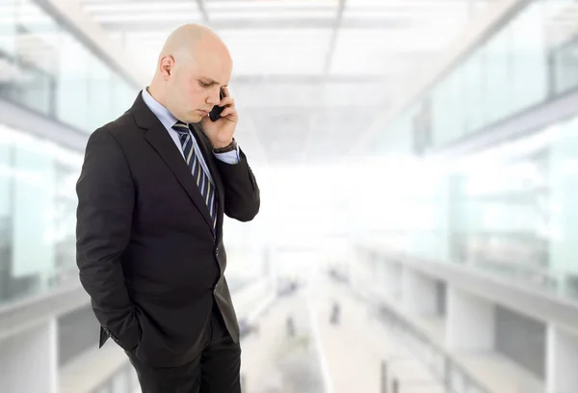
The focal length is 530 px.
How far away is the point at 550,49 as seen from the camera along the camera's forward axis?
307cm

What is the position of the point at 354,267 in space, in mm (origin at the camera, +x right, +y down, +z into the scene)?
(1328, 1446, 10805)

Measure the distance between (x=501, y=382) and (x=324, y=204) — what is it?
304 centimetres

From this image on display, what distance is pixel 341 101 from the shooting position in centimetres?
551

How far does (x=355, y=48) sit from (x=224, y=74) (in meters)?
3.32

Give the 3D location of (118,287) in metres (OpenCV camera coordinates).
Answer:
(-0.33, 0.18, 1.03)

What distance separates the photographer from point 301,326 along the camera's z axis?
7855 mm

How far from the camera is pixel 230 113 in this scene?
122 centimetres

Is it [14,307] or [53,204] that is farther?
[53,204]

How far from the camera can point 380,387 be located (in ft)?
15.3

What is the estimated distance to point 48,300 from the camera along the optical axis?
2.79 metres

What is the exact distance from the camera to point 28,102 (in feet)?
8.29

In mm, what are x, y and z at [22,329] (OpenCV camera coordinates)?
(-1275, 639, 2533)

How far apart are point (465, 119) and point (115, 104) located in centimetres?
304

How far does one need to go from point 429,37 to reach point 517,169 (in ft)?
4.46

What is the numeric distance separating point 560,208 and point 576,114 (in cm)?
58

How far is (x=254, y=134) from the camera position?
17.7 feet

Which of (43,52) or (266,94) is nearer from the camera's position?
(43,52)

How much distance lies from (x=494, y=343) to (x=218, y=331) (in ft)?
17.6

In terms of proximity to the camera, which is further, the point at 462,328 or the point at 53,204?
the point at 462,328

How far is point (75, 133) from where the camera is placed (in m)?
3.04

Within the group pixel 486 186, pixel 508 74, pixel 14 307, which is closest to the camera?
pixel 14 307

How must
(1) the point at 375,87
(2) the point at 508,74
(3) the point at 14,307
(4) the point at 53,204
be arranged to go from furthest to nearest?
(1) the point at 375,87 > (2) the point at 508,74 > (4) the point at 53,204 > (3) the point at 14,307
